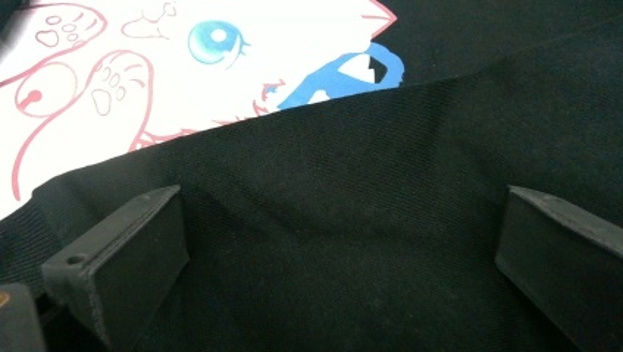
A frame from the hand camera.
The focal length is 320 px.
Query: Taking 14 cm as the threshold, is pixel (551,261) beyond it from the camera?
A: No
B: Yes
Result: A
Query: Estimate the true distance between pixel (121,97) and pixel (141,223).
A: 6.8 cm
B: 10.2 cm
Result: A
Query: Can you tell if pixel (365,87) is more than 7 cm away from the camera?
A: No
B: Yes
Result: B
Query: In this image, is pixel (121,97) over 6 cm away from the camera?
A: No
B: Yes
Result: B
